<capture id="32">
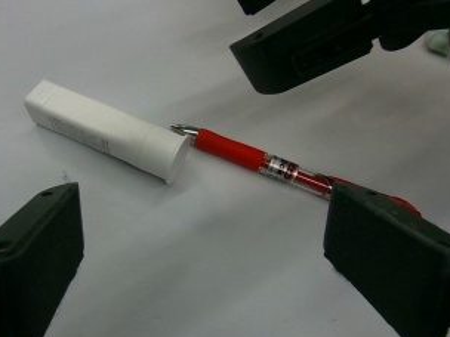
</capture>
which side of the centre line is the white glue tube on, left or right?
left
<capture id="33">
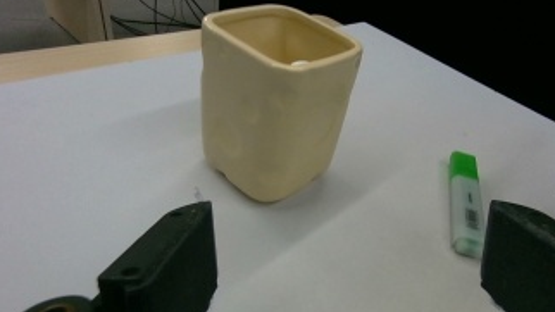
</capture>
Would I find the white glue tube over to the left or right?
right
